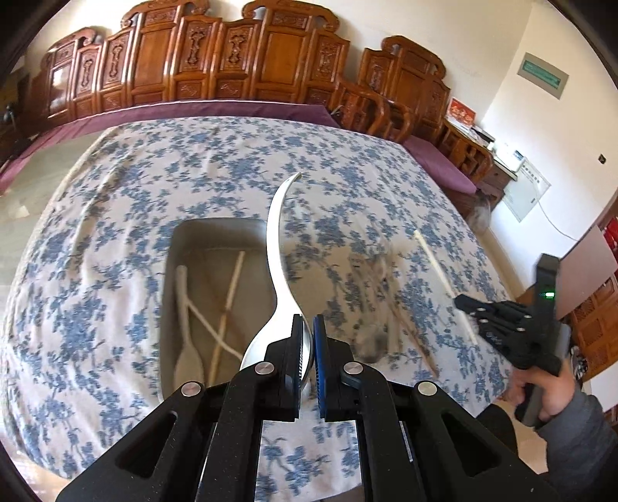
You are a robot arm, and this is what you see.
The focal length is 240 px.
Measured from the camera, the spot at 489,254 is 150.0cm away.
The spot at 453,228 appears at a camera distance of 49.4cm.
The spot at 126,297 is at a depth of 21.9cm.
The grey tray @ 170,270 is at a depth of 21.5cm.
Comparing the spot at 163,155 and the spot at 307,399, the more distant object is the spot at 163,155.
The spot at 482,236 lies at a distance from the spot at 153,229 of about 209.4cm.
The spot at 163,155 and the grey tray @ 170,270 sit about 33.1cm from each other.
